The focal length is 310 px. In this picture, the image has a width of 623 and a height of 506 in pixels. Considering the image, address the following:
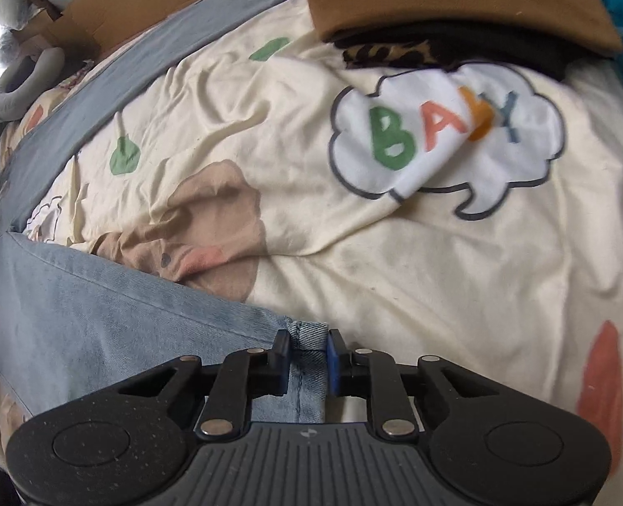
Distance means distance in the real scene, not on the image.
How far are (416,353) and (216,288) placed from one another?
0.450 ft

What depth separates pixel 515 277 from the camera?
0.146m

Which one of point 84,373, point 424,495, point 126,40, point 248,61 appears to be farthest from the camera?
point 126,40

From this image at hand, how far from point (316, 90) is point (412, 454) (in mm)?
229

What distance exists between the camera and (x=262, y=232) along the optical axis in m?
0.207

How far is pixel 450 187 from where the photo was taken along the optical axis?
174mm

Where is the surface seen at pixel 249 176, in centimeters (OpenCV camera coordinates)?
(-4.3, -5.4, 21.0)

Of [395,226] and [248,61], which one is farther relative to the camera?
[248,61]

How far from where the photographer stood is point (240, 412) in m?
0.063

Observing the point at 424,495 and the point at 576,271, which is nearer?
the point at 424,495

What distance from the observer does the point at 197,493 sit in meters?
0.038

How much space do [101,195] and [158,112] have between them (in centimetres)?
12.0

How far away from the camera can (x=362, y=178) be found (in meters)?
0.188

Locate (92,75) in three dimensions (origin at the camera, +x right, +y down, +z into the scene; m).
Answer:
(-0.504, -0.418, 0.491)

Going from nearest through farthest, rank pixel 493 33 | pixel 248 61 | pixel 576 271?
1. pixel 576 271
2. pixel 493 33
3. pixel 248 61

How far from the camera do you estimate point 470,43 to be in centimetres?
17.4

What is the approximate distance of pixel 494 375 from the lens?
13.5 cm

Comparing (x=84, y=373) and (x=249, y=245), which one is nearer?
(x=249, y=245)

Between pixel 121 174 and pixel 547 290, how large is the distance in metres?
0.406

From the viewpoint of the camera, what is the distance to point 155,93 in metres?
0.337

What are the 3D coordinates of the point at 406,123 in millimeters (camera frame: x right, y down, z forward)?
(65, -90, 193)

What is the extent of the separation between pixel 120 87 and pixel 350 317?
513mm

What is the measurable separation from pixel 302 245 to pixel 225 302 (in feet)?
0.207
